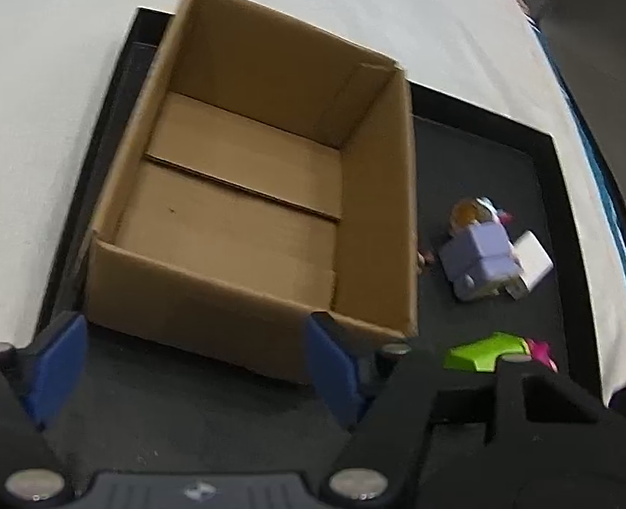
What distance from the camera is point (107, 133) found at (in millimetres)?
370

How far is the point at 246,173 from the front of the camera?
1.269 feet

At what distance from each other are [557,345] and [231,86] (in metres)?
0.350

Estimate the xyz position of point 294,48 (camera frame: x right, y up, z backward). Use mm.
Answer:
(-10, 139, -363)

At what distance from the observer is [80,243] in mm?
324

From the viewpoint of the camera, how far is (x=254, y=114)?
0.410m

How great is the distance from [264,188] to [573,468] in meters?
0.337

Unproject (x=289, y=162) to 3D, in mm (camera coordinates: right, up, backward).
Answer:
(-17, 68, -408)

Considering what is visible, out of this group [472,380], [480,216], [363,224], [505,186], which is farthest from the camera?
[505,186]

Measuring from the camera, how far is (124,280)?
0.240 m

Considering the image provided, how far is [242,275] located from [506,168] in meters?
0.312

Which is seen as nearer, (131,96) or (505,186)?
(131,96)

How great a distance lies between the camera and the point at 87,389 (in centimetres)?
28.7

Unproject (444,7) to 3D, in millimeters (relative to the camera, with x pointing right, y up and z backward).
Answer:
(180, 305, -650)

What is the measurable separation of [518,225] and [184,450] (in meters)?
0.358

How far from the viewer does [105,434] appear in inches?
11.05

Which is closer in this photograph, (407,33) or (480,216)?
(480,216)

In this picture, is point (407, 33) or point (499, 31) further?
point (499, 31)

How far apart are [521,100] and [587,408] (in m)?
0.593

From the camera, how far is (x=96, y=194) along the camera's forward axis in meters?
0.343

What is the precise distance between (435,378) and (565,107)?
0.649 m

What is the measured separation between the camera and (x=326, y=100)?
0.396 metres

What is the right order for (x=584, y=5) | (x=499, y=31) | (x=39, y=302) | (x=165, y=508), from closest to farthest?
(x=165, y=508) < (x=39, y=302) < (x=499, y=31) < (x=584, y=5)
